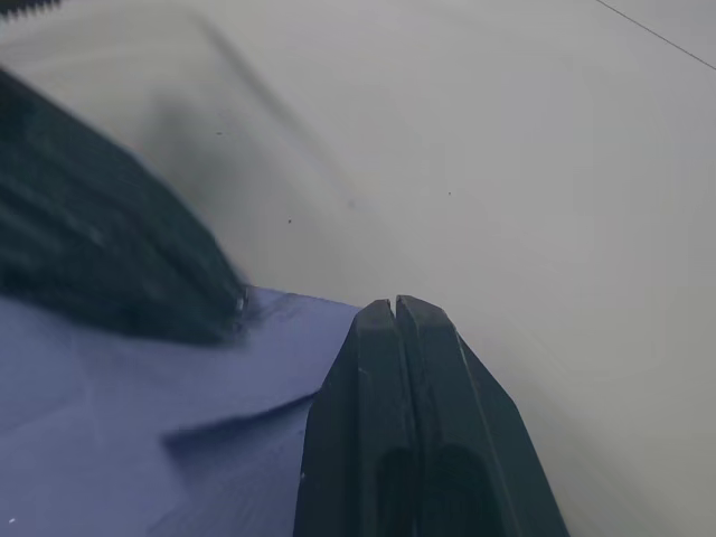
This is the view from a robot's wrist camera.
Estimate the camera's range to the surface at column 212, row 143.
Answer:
15.5 centimeters
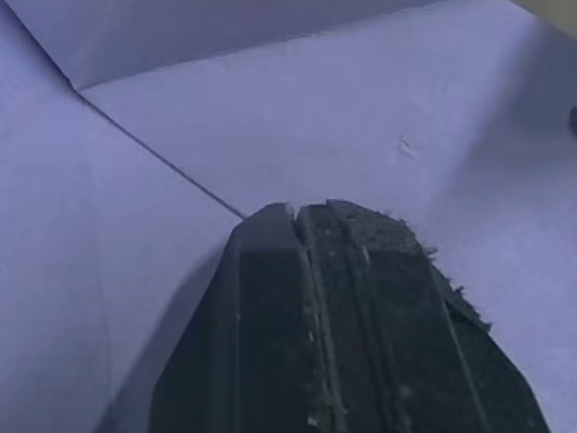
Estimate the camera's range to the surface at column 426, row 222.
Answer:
10.3 centimeters
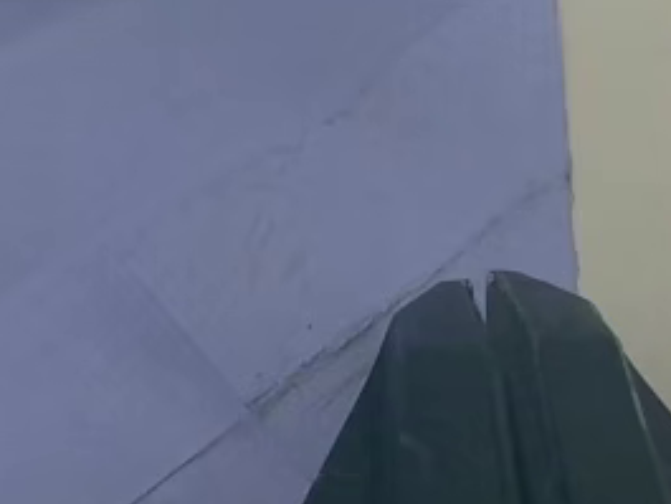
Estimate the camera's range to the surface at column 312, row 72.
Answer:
12.0 centimeters
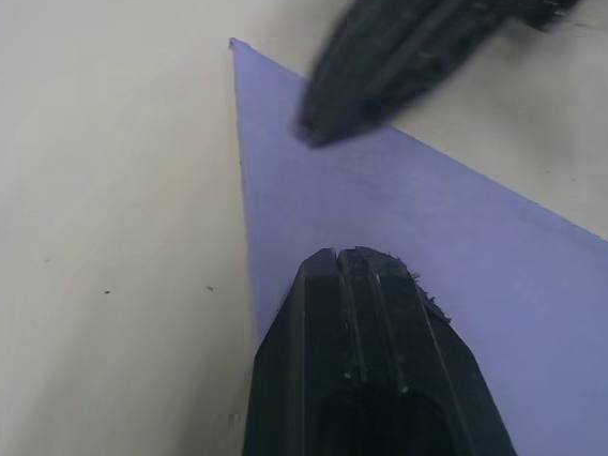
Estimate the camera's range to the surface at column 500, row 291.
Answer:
10.1 centimeters
